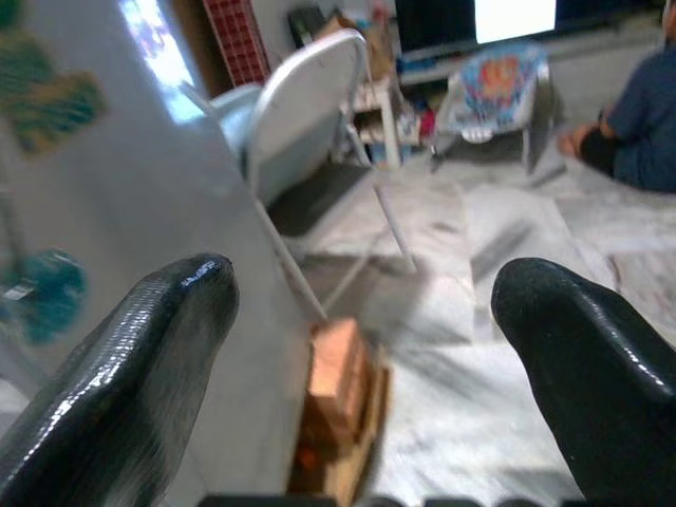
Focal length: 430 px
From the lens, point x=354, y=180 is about 1.085 metres away.
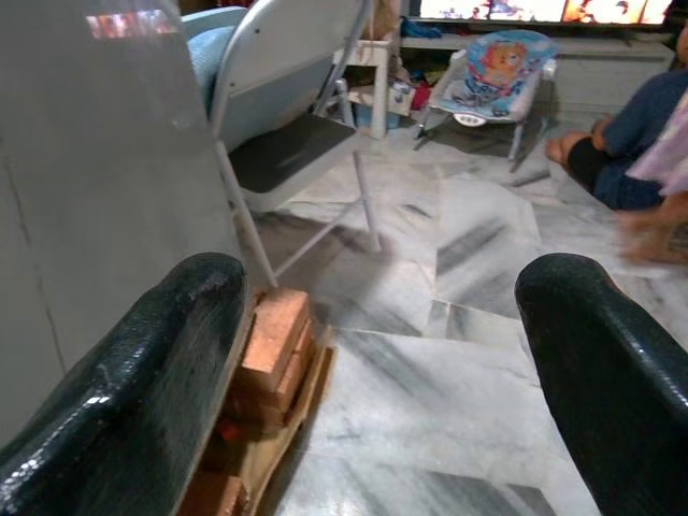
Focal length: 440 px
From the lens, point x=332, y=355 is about 1.014 metres away.
